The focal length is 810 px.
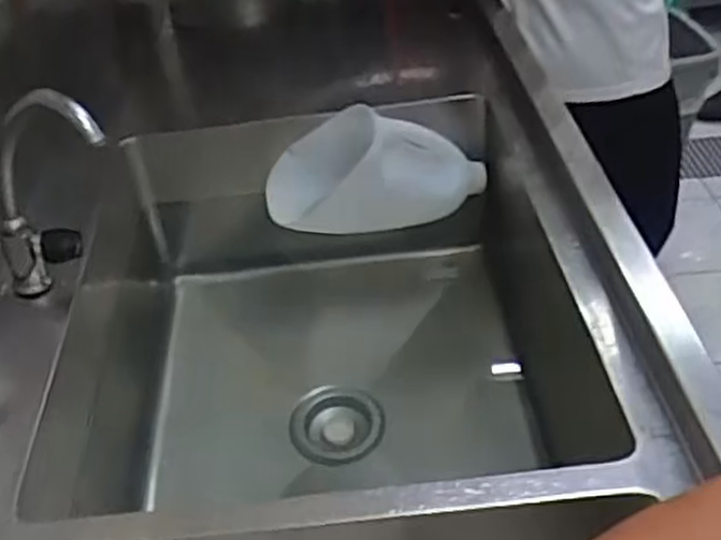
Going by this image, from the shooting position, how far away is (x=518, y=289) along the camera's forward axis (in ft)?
4.17

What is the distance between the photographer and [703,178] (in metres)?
2.35

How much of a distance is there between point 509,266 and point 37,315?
2.267ft

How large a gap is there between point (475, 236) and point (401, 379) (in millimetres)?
248

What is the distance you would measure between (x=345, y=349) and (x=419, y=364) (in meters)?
0.12

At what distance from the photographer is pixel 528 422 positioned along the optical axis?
4.334 ft

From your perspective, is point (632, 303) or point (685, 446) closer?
point (685, 446)

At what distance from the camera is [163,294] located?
117.7cm

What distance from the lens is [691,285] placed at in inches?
80.32

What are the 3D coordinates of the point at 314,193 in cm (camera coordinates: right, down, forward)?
(-6.7, -11.0, 116.0)

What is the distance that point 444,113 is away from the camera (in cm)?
112.1

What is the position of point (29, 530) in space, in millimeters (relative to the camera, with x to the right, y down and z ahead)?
(-263, 207, 635)

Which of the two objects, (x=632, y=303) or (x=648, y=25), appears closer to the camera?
(x=632, y=303)

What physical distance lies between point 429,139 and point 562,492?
56.7 cm

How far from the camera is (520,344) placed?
1.32m

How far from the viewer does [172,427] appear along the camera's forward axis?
1225 millimetres

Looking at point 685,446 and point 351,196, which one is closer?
point 685,446

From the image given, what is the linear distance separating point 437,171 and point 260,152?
0.24 meters

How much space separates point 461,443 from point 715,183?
4.825 ft

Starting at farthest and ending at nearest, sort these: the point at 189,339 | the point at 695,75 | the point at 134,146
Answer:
the point at 695,75 > the point at 189,339 > the point at 134,146

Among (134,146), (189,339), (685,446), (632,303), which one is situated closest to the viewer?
(685,446)

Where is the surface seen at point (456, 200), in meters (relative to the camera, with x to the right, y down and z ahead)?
(0.132, -0.097, 1.129)

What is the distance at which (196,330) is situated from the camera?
1.20 meters
